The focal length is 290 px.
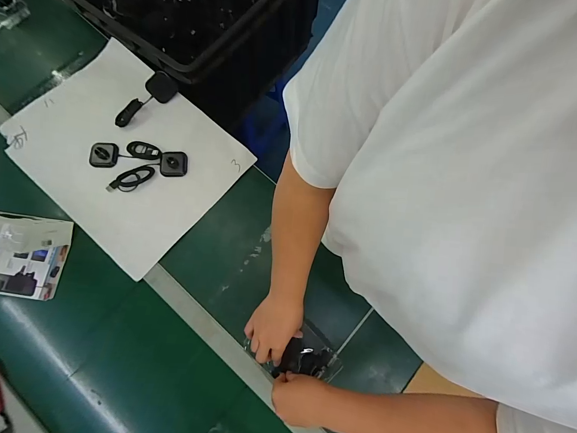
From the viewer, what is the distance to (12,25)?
71.1cm

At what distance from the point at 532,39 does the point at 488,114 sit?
3.6cm

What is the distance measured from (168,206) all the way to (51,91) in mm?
415

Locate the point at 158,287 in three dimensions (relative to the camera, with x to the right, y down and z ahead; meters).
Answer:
(-0.268, 0.147, 0.595)

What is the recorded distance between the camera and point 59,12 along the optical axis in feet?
2.45

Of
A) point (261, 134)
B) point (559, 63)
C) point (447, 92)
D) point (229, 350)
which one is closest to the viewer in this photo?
point (559, 63)

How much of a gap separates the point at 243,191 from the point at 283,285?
28.0 cm

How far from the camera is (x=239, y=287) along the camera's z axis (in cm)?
60.5

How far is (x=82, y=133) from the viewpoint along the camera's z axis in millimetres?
668

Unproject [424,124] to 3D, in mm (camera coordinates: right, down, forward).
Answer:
(86, -58, 182)

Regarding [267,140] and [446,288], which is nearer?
[446,288]

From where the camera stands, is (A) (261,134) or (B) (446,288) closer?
(B) (446,288)

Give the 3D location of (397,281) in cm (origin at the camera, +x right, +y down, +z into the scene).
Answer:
(9.3, 5.6, 24.9)

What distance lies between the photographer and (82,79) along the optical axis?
2.328 feet

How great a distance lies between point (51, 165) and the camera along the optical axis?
2.122ft

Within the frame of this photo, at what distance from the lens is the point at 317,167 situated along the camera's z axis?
30.3 cm

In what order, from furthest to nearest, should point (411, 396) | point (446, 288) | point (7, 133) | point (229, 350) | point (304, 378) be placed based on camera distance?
point (7, 133), point (229, 350), point (304, 378), point (411, 396), point (446, 288)

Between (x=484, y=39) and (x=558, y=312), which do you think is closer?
(x=484, y=39)

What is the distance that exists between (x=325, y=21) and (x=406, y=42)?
1.93 m

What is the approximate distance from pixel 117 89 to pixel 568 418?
917 mm

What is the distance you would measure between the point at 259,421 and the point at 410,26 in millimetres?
700

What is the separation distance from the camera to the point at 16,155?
25.78 inches

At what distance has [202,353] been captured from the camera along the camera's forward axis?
66.4 cm
